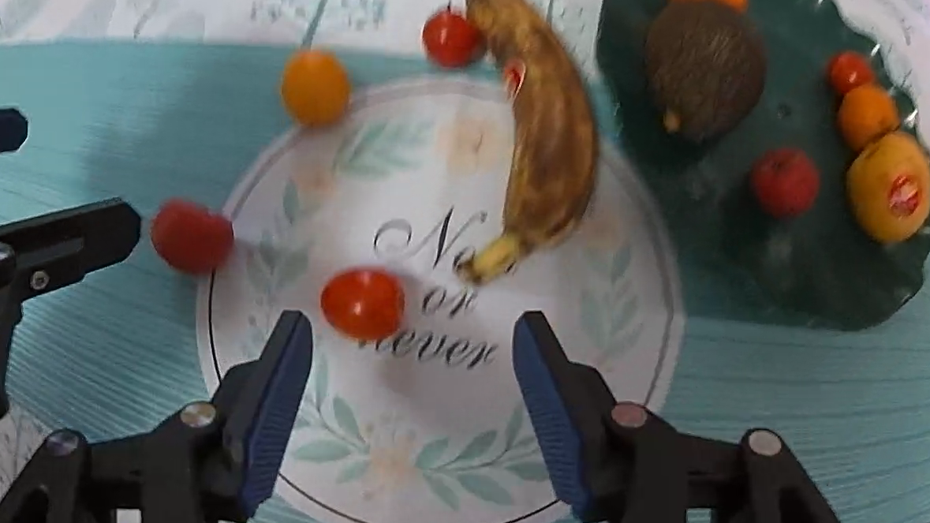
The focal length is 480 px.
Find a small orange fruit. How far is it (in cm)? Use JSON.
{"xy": [316, 87], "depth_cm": 20.3}
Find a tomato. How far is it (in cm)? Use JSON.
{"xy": [450, 38], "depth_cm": 21.5}
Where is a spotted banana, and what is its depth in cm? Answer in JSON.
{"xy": [541, 127], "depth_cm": 18.0}
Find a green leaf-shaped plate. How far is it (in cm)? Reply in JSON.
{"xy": [805, 277], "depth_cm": 16.4}
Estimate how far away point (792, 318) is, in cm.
16.6
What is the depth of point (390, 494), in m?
0.15
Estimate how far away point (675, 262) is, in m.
0.18
